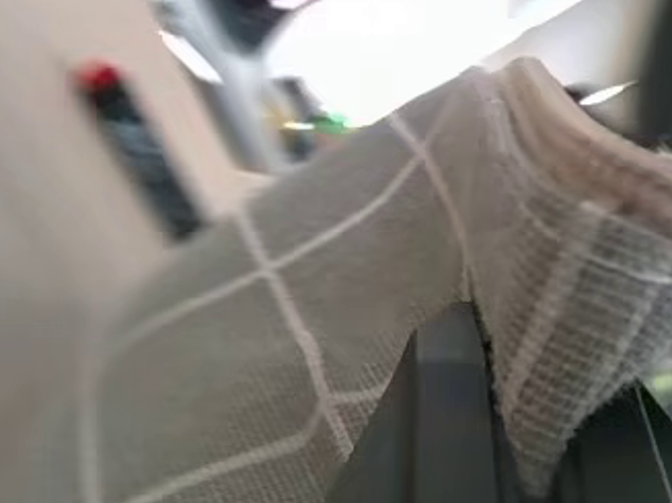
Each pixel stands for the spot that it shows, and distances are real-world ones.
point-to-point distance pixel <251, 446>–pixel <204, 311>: 4.5 centimetres
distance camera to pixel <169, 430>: 12.3 centimetres
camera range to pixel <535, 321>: 6.7 centimetres
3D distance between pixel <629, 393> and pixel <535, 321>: 1.2 centimetres
